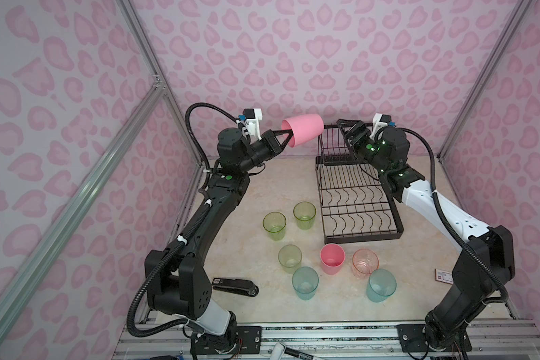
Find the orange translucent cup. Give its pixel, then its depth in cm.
(365, 261), 89.6 cm
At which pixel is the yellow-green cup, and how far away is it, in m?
(289, 259), 0.898 m
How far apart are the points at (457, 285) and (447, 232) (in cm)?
13.4
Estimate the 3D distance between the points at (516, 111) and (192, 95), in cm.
115.9
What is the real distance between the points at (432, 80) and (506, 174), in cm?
42.8
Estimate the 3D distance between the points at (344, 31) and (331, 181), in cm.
56.2
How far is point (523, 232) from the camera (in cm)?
82.4
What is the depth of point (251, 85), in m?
0.984
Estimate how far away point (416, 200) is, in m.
0.577
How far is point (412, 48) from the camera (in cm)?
89.1
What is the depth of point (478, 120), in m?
1.019
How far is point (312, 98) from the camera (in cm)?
103.6
